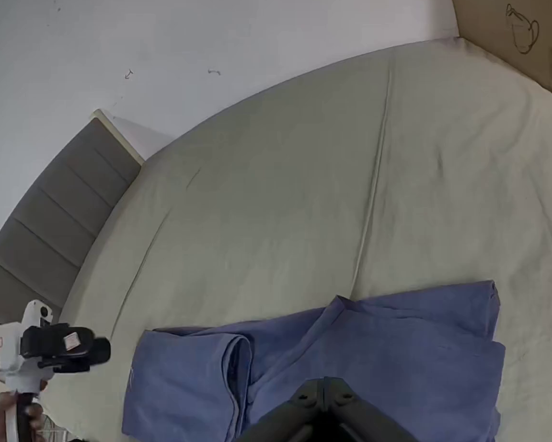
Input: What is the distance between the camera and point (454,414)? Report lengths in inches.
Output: 5.4in.
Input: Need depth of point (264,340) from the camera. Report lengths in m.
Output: 0.277m.
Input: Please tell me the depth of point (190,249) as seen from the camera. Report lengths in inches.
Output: 19.2in.
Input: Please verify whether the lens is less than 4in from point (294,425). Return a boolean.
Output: True
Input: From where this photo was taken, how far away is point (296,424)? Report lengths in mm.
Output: 63mm.
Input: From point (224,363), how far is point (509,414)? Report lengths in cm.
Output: 27.9cm.
